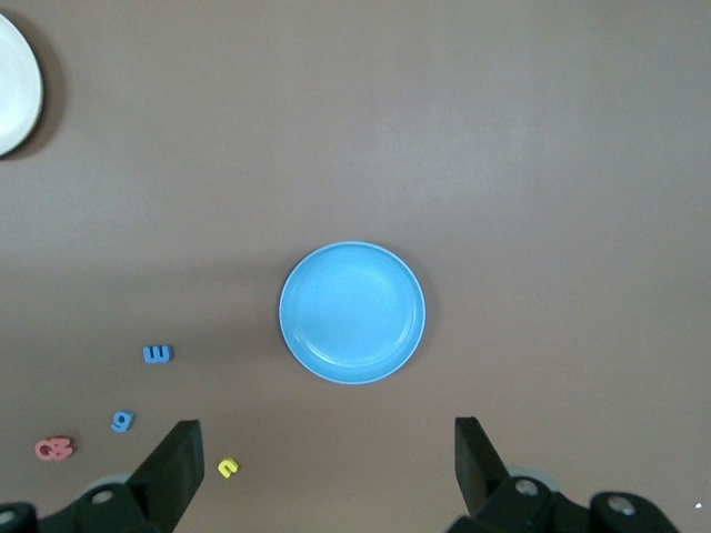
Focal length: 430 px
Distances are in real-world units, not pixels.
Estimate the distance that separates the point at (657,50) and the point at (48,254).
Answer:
860 mm
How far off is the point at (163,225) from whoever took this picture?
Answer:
595 mm
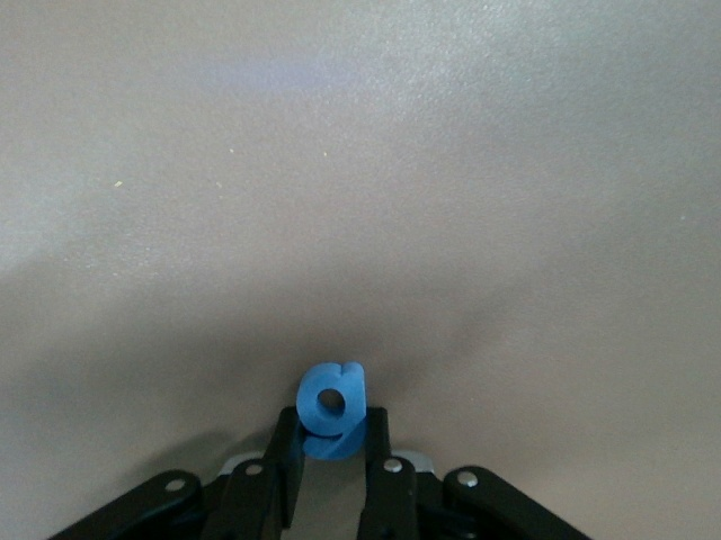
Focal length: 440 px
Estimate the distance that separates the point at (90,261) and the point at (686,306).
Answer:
203 mm
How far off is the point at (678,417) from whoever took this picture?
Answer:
154 mm
